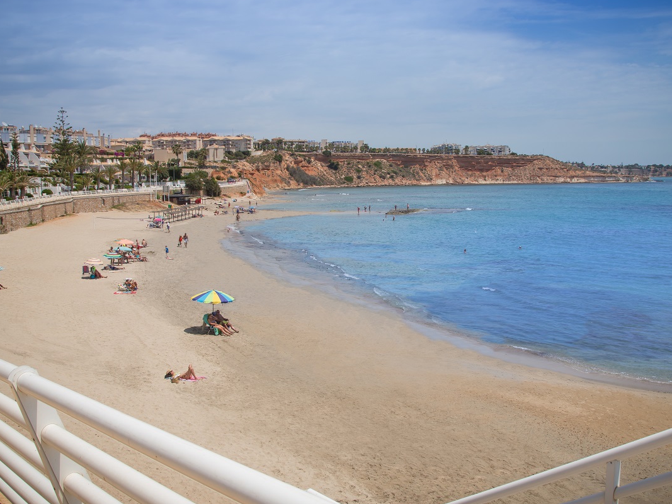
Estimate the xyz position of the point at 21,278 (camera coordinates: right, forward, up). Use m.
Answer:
(-14.34, 25.53, -1.23)

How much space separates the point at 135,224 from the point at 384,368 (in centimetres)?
4530

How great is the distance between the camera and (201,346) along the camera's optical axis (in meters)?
17.2

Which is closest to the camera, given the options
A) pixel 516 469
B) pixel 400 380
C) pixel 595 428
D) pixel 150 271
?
pixel 516 469

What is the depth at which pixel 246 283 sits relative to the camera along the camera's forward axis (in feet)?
93.5

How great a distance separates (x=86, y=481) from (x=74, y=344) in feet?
51.3

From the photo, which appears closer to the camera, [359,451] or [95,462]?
[95,462]

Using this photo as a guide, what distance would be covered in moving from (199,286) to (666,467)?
21.3 m

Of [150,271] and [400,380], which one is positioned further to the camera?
[150,271]

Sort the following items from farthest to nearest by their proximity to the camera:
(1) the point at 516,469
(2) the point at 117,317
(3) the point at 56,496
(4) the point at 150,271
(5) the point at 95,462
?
(4) the point at 150,271
(2) the point at 117,317
(1) the point at 516,469
(3) the point at 56,496
(5) the point at 95,462

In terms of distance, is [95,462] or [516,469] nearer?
[95,462]

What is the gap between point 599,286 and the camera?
100 ft

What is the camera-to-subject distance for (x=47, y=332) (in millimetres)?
16942

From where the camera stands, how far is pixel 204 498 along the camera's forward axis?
7428 mm

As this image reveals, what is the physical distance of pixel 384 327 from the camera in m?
20.7

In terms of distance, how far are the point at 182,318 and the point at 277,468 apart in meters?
12.1

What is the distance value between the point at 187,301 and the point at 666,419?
57.9 feet

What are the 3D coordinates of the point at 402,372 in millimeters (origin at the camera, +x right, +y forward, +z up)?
(1854, 15595, -3359)

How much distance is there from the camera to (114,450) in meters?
8.25

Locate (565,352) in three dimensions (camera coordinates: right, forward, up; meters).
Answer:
(7.42, 18.13, -3.25)

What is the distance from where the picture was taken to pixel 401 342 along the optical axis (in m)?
18.9

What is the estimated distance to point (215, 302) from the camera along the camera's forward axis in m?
18.9

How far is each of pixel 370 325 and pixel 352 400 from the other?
25.6ft
